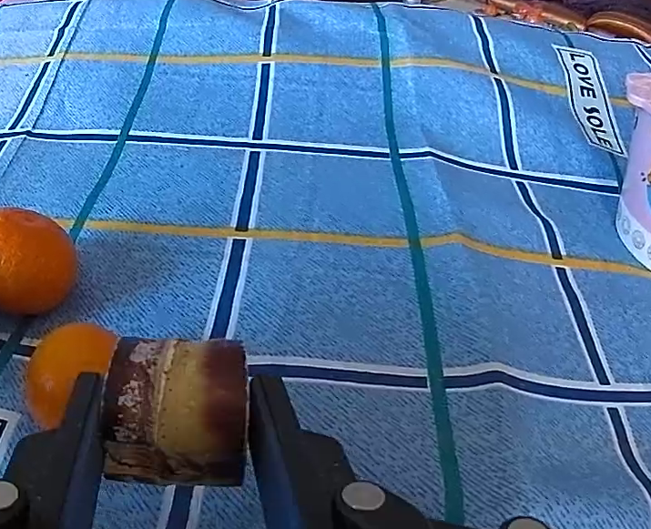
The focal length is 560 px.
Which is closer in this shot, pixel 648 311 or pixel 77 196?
pixel 648 311

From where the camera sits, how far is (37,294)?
18.4 centimetres

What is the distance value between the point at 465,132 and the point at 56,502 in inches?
12.24

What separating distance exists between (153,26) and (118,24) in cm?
2.8

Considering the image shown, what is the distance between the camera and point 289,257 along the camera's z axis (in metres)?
0.237

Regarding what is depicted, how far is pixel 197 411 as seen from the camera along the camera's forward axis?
3.95 inches

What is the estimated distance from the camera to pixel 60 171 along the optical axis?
274mm

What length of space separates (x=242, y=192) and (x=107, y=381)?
178mm

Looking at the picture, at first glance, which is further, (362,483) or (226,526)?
(226,526)

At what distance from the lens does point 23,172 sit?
27.1 centimetres

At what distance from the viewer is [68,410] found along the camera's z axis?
0.308 ft

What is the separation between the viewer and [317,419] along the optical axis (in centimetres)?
17.3

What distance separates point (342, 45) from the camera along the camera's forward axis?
354 millimetres

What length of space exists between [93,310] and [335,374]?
0.317 ft

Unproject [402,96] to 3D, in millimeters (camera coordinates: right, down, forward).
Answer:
(52, -103, 339)

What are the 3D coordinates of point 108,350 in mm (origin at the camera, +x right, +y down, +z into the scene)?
(-63, 26, 155)

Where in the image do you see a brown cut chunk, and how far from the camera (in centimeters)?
(177, 414), 9.9 centimeters

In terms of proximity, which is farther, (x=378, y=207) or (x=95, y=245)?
(x=378, y=207)
